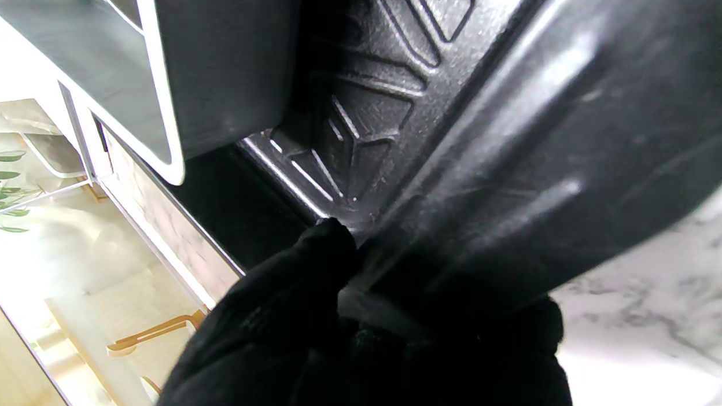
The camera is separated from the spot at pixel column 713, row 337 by 10.0 centimeters.
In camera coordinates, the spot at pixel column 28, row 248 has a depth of 60.4 centimeters.
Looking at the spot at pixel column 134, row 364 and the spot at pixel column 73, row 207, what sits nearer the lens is the spot at pixel column 134, row 364.
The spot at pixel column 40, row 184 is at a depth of 68.7 centimeters.
